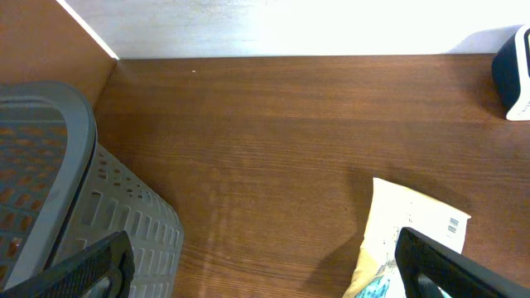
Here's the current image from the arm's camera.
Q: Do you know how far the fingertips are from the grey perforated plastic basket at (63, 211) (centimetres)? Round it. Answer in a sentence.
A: The straight-line distance between the gripper tips and the grey perforated plastic basket is 15 centimeters.
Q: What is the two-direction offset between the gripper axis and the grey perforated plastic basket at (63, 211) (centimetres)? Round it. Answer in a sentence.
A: In the gripper's frame, pointing the fingers straight at the grey perforated plastic basket at (63, 211) calls for a shift of 13 centimeters to the left and 4 centimeters down.
